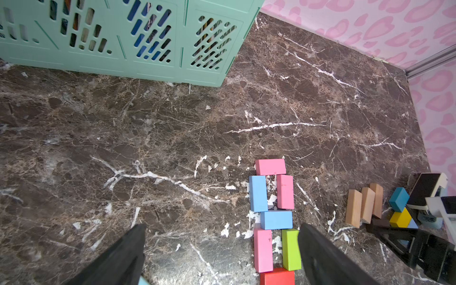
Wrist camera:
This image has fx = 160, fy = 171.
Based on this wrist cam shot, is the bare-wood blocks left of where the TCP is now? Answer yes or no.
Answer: No
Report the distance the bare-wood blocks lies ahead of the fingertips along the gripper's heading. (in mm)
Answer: About 205 millimetres
